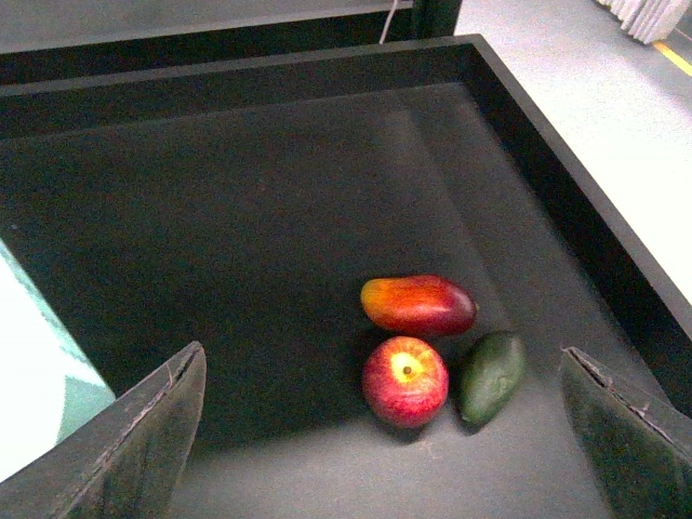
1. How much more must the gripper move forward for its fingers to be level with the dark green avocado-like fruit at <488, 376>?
22.3cm.
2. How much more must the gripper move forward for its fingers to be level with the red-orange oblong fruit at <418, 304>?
29.6cm.
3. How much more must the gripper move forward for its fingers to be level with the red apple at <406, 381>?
20.7cm.
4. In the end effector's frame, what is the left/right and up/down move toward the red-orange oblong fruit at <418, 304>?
Right: 6.8cm; down: 19.4cm.
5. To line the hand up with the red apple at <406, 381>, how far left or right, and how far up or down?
Right: 4.5cm; down: 21.5cm.
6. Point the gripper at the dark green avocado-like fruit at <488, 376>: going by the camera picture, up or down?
Down.
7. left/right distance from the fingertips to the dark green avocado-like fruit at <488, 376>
Right: 12.6cm.
